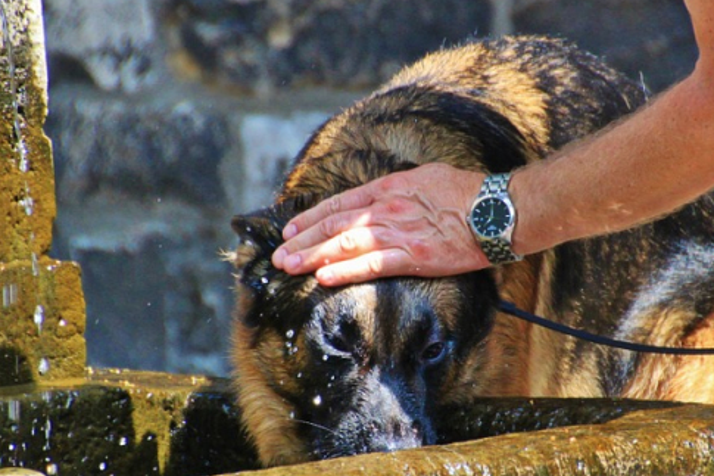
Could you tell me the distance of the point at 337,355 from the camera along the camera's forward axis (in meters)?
6.78

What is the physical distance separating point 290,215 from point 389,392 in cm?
67

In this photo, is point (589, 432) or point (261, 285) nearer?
point (589, 432)

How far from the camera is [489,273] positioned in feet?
22.8

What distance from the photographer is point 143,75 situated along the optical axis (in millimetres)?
10543

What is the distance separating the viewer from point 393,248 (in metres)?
5.94

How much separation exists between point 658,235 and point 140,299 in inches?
143

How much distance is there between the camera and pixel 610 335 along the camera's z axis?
758 centimetres

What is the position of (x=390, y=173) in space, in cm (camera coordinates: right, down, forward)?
(9, -18, 702)

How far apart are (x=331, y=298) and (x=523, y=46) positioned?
2193 millimetres

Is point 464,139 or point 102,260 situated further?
point 102,260

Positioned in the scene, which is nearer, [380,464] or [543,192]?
[380,464]

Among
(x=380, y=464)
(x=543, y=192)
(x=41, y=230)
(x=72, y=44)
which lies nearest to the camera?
(x=380, y=464)

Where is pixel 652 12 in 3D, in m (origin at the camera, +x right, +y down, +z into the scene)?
(1.20, -0.91, 10.53)

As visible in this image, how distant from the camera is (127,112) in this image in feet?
34.7

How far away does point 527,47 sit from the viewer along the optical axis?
8531 mm

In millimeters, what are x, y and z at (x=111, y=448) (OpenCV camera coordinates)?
(-600, 514, 6334)

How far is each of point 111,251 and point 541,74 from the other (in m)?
3.13

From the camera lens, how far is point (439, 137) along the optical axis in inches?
287

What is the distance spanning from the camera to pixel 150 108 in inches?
417

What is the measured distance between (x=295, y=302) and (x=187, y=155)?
373cm

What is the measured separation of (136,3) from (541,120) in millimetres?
3043

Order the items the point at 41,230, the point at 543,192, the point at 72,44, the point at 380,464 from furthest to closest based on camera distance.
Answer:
1. the point at 72,44
2. the point at 41,230
3. the point at 543,192
4. the point at 380,464
